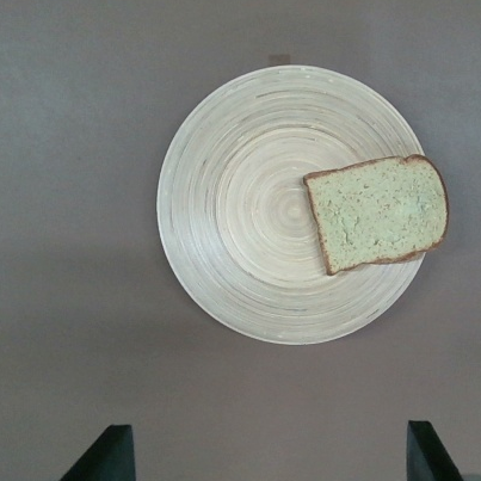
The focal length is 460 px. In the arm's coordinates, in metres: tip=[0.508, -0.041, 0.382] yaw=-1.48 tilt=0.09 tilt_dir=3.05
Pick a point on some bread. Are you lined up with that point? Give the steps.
Bread: pixel (378, 210)
Going straight down, the gripper lands at: (298, 252)
Offset right in the picture ≈ 0.087 m
Offset up in the picture ≈ 0.050 m
Picture right, in the arm's axes = (cos(yaw), sin(yaw)) = (cos(-1.48), sin(-1.48)) = (0.091, -0.996)
Picture up, in the arm's axes = (-sin(yaw), cos(yaw)) = (0.996, 0.091)
Move = offset right × picture right + offset up × picture up = 0.087 × (0.091, -0.996) + 0.050 × (0.996, 0.091) = (0.058, -0.082) m
Target = tip + move = (0.508, -0.041) + (0.058, -0.082) = (0.566, -0.123) m
Length of the move = √(0.058² + (-0.082)²) = 0.100 m
Lined up (within 0.02 m)? 0.100 ≥ 0.02, so no
